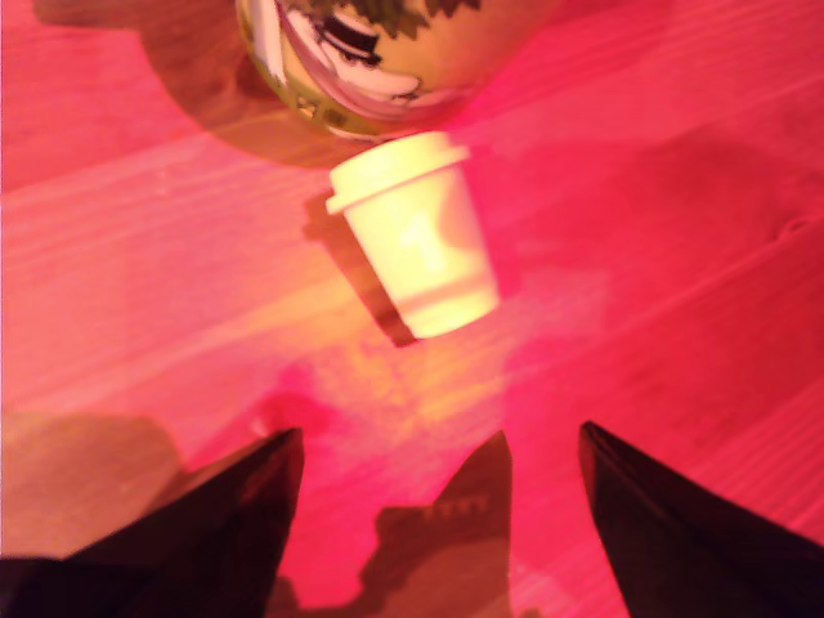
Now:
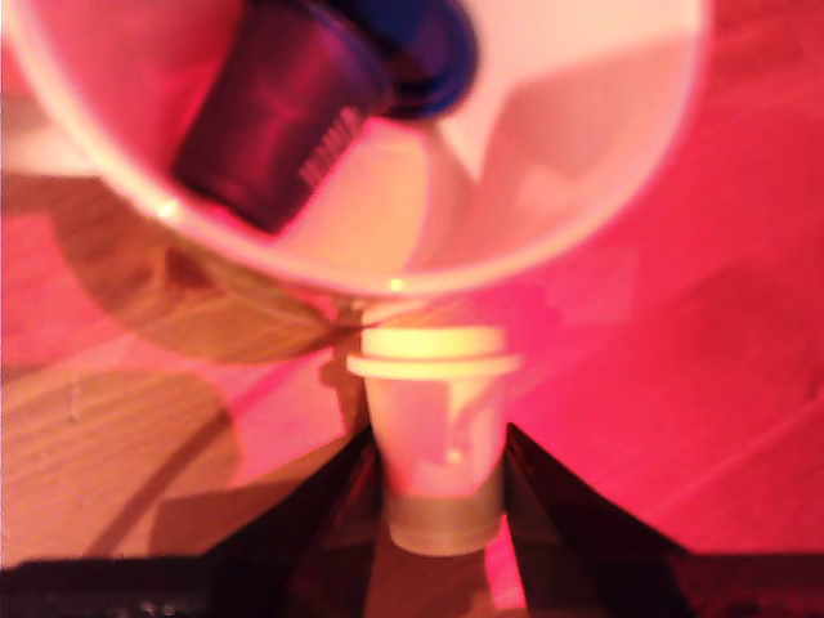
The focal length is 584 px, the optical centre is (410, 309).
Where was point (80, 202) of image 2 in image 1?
[164, 23]
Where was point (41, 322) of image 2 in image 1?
[134, 116]
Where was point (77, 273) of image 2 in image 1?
[163, 79]
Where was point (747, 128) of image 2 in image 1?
out of view
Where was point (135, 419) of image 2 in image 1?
[213, 201]
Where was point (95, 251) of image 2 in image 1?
[177, 63]
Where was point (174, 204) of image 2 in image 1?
out of view
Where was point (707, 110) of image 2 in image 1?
out of view
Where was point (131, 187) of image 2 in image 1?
out of view
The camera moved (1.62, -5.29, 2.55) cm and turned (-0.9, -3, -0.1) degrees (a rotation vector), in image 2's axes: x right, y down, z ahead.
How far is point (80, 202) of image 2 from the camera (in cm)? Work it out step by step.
Match in image 1: (164, 23)
Lens distortion: small
With the camera's turn undone = (164, 23) rotated by (0.9, 3, 0.1) degrees = (198, 17)
Disparity in y = 17 - 202 = -185 px
Pixels from centre = 17 - 309 = -292 px
Depth = (focal length * move down - pixels from centre * move ahead) / disparity = (584 * (-5.29) - (-292) * 2.55) / (-185) = (-3089.36 - (-744.6)) / (-185) = -2344.76 / (-185) = 12.7 cm
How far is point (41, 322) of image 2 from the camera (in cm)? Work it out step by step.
Match in image 1: (134, 116)
Lens distortion: small
With the camera's turn undone = (134, 116) rotated by (0.9, 3, 0.1) degrees = (170, 110)
Disparity in y = 110 - 322 = -212 px
Pixels from centre = 110 - 309 = -199 px
Depth = (focal length * move down - pixels from centre * move ahead) / disparity = (584 * (-5.29) - (-199) * 2.55) / (-212) = (-3089.36 - (-507.45)) / (-212) = -2581.91 / (-212) = 12.2 cm
